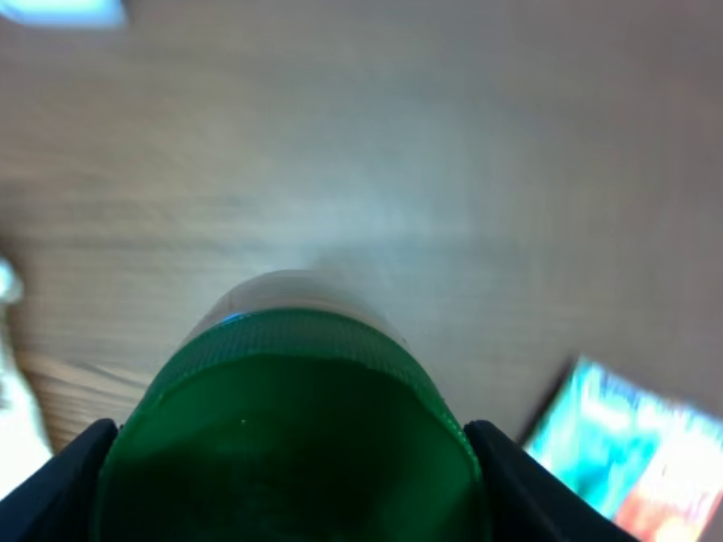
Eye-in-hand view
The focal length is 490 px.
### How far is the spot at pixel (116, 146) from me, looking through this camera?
298mm from the camera.

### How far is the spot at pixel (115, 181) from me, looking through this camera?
298mm from the camera.

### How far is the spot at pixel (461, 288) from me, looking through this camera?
310mm from the camera.

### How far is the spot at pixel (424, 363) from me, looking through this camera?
307mm from the camera.

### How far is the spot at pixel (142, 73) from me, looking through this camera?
301mm from the camera.

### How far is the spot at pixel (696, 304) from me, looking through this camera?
320mm from the camera.

